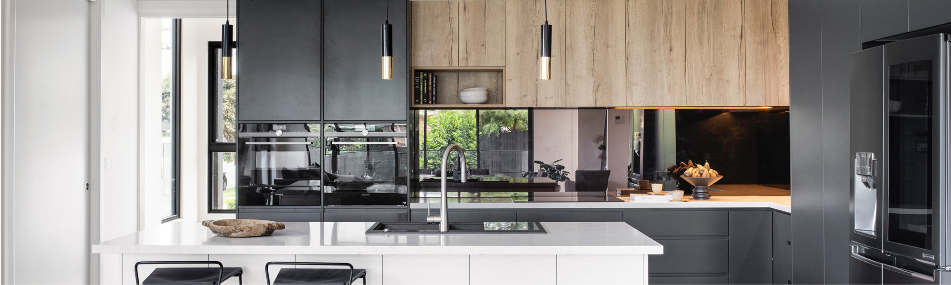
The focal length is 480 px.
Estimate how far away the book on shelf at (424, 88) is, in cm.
361.5
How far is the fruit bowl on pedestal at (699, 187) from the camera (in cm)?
352.7
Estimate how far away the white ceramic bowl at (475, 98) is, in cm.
364.3
